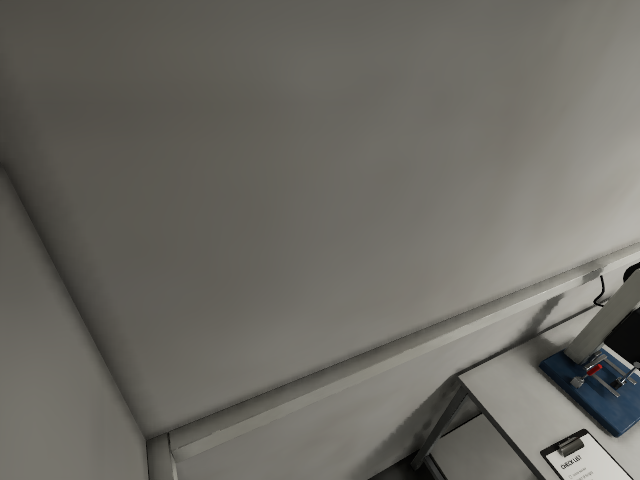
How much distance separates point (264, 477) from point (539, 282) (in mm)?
1100

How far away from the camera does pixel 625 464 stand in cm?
106.9

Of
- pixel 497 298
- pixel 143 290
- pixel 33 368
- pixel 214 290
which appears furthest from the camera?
pixel 497 298

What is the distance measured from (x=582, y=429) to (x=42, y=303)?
1.556m

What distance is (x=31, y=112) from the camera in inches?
11.25

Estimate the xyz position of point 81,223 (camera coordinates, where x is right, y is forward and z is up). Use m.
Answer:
(-0.257, 0.357, 0.018)

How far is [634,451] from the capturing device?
3.623ft

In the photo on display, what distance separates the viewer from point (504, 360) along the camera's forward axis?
1.347 meters

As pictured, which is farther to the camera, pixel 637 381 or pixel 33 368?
pixel 637 381

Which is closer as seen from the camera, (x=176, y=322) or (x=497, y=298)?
(x=176, y=322)

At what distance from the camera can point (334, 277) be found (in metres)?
0.608

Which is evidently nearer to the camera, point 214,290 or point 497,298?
point 214,290

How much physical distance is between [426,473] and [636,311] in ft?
4.225

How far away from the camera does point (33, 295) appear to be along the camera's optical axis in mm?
301

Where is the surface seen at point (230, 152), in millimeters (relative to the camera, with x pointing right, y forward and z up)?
(-104, 385, 102)

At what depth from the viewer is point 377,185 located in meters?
0.521

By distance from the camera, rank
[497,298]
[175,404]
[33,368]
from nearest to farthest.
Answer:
[33,368] → [175,404] → [497,298]

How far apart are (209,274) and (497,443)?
6.274ft

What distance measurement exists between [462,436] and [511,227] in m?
1.415

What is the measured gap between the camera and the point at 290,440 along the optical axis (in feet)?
3.138

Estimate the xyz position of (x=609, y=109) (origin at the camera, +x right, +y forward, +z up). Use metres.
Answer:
(0.609, 0.696, 0.275)

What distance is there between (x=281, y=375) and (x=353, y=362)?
0.189m

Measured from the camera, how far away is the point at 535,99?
1.875 feet
